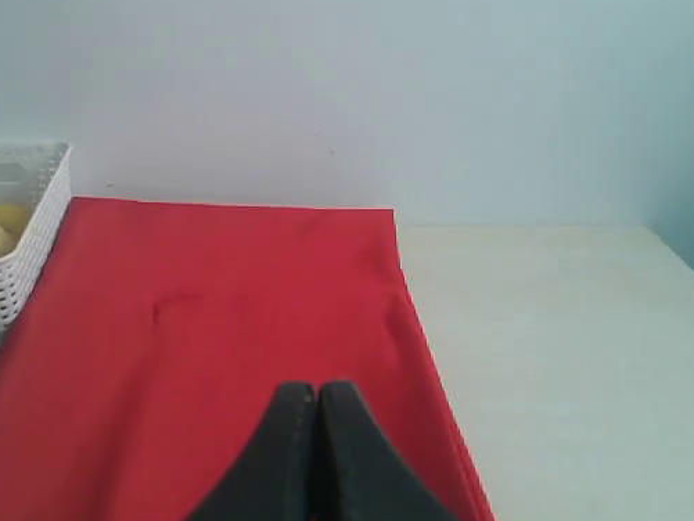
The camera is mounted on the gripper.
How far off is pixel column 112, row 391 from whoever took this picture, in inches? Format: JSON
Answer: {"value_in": 17.6}
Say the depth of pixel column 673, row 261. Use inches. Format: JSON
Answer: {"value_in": 26.7}
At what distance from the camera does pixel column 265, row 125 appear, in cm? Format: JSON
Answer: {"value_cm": 61.5}
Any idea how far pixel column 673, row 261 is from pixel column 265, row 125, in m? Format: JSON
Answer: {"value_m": 0.411}
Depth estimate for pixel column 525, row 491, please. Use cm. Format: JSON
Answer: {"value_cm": 42.1}
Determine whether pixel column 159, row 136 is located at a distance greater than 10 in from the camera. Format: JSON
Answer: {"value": true}
